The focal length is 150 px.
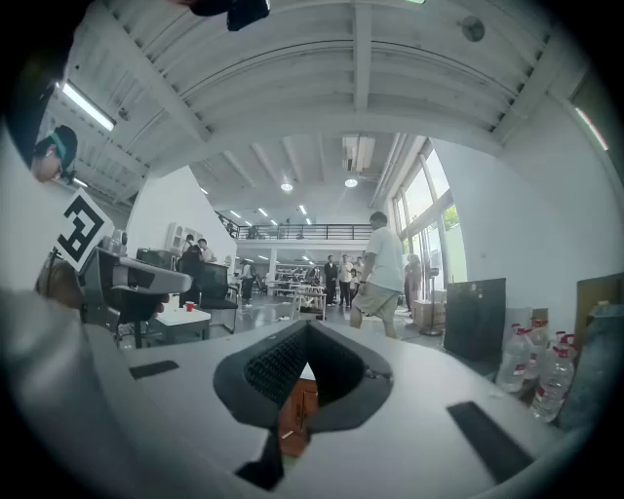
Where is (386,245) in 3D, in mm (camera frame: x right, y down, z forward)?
(742, -16, 1372)

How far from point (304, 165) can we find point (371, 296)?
6.405 metres

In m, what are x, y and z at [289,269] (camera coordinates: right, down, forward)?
(-1.069, 1.060, 6.727)

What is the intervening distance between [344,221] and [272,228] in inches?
142.69

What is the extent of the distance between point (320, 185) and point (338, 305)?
19.185 ft

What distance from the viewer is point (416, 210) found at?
388.7cm

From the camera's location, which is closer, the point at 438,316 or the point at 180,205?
the point at 438,316

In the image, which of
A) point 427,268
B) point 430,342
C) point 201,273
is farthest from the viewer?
point 427,268

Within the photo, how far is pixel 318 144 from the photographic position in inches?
196.86

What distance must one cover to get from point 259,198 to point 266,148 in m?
2.971

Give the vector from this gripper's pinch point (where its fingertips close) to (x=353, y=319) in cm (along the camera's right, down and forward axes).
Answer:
(44.4, 71.5, 132.6)

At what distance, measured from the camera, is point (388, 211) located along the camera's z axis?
5.599 metres

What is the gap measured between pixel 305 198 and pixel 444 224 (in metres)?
6.160

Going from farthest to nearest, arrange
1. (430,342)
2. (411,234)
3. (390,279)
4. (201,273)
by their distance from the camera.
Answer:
(411,234), (201,273), (430,342), (390,279)

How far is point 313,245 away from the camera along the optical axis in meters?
6.664

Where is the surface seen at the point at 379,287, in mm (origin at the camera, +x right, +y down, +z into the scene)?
(646, 395, 1304)

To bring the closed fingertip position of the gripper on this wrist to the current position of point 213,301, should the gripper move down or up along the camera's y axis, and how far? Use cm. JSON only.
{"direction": "down", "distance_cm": 70.7}

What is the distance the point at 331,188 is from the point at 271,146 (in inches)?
138.62

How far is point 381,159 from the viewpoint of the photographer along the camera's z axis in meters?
4.772

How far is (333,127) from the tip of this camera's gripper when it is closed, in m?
1.720

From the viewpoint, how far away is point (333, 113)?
1.134 m

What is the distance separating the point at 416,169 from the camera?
3.563m

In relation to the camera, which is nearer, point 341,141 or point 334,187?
point 341,141

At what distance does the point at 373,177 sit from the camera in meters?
5.423

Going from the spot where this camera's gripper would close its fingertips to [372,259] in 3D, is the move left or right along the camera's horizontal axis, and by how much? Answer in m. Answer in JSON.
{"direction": "right", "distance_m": 0.606}

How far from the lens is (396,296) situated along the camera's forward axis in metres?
1.317

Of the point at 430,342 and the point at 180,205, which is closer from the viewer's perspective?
the point at 430,342
